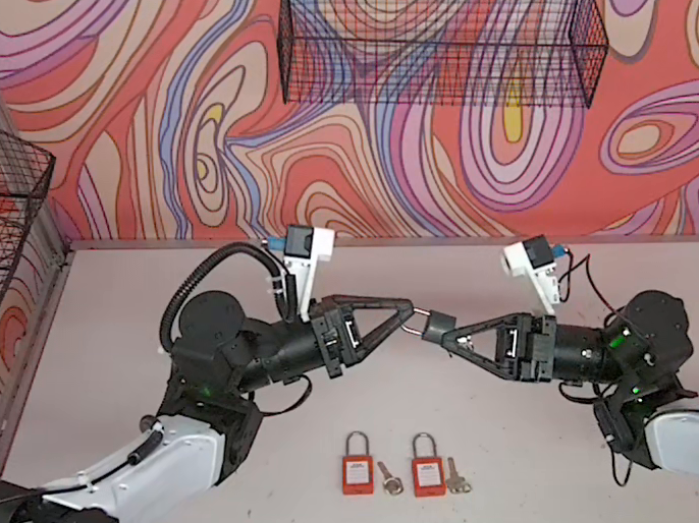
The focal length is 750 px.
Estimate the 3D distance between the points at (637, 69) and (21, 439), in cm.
99.6
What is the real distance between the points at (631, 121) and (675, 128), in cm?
7.2
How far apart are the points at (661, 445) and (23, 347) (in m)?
0.934
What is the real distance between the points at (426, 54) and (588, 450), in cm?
58.6
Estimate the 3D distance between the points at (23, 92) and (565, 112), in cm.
78.0
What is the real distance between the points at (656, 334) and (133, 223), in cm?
89.7
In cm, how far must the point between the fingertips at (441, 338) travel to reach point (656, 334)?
20.5
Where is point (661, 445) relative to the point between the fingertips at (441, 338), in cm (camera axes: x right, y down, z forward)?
19.3, 9.4, -7.9
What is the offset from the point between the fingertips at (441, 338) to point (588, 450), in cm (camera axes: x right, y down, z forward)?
21.6, 15.7, 24.2
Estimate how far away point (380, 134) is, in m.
1.142
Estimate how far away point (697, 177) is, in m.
1.206
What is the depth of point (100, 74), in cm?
104.6
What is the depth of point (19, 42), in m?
0.996
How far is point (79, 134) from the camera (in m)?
1.113
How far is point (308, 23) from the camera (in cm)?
100.2
